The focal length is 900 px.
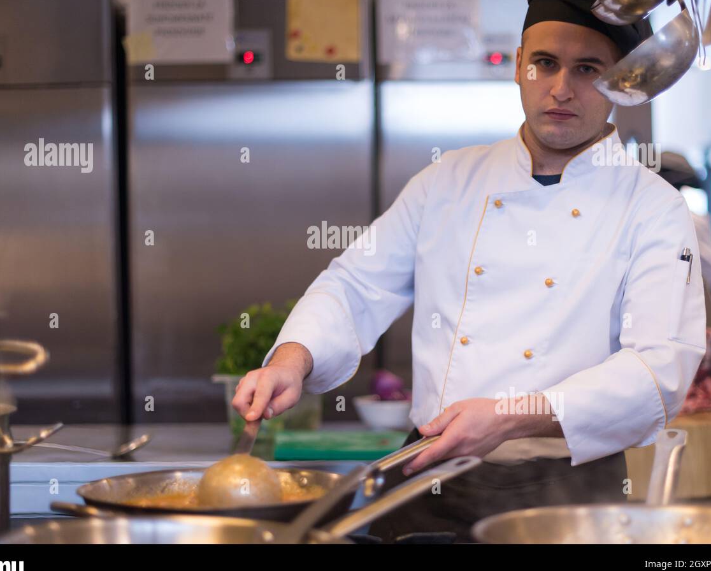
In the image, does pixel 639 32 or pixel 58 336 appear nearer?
pixel 639 32

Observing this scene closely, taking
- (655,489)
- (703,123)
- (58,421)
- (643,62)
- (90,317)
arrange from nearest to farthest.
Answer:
(655,489) < (643,62) < (58,421) < (90,317) < (703,123)

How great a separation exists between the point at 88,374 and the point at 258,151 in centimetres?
83

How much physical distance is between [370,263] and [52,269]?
1.37 m

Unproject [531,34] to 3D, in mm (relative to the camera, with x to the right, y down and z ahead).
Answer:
(260, -371, 1325)

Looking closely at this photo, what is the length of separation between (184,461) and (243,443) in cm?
64

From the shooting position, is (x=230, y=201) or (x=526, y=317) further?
(x=230, y=201)

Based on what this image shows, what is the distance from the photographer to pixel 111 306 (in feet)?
8.49

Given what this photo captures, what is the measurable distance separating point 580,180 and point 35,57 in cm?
188

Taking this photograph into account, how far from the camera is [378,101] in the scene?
2.71 metres

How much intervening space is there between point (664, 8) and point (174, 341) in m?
1.77

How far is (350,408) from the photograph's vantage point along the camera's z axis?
8.06 ft

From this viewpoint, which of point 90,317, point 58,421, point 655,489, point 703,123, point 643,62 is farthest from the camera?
point 703,123

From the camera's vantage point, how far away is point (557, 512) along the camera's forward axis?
0.73 m

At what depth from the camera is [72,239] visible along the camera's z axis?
2548mm

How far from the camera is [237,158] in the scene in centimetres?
271

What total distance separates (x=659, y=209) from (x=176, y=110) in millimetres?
1753

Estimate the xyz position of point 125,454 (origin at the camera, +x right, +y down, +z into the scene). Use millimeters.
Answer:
(-405, 296, 1576)

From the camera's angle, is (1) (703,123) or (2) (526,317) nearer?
(2) (526,317)

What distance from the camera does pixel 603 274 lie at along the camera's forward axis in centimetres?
129

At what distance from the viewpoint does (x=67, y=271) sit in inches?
99.4

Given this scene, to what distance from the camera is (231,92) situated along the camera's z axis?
267 centimetres
